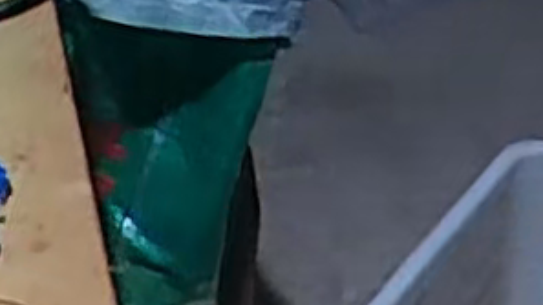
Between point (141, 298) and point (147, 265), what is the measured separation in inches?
1.03

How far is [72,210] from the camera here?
1.626ft

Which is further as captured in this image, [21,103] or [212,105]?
[212,105]

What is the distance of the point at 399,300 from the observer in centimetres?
108.9

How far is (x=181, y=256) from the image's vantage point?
30.32 inches

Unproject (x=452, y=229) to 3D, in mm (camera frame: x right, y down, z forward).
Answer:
(169, 72, 1135)

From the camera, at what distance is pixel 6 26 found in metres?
0.602

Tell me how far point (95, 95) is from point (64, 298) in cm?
32.9

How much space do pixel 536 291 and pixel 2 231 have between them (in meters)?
0.916

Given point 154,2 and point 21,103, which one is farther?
point 154,2

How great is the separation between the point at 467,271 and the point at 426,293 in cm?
8.9

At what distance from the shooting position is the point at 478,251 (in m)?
1.200

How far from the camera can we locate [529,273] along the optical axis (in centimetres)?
128.0

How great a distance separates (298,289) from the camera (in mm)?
1509

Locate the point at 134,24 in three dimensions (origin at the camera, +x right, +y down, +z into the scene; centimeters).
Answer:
(-8.1, -7.6, 68.8)

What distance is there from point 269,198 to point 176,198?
94.7 cm

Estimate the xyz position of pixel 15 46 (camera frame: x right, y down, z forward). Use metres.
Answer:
(-0.130, -0.054, 0.584)

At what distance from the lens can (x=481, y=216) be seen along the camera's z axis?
1.197m

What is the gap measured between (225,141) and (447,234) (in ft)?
1.473

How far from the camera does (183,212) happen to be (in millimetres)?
764
